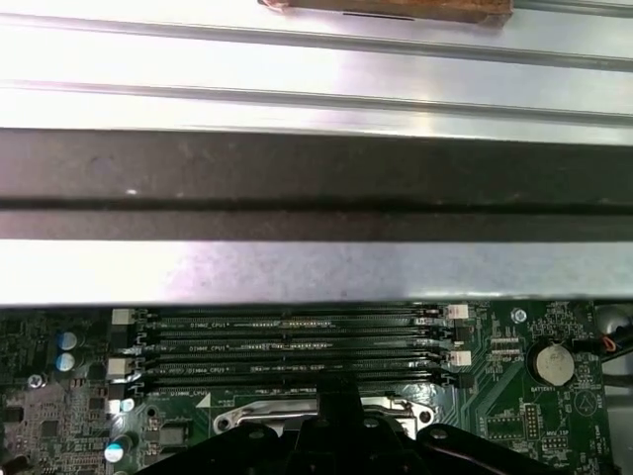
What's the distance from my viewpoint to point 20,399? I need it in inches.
It's roughly 6.7 inches from the lens.
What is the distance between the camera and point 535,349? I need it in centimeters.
Roughly 19.5 centimeters.
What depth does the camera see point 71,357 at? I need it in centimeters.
Close to 16.8 centimeters.
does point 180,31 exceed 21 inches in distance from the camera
no
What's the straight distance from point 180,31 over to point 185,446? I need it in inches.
8.7 inches
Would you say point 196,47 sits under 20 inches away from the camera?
yes
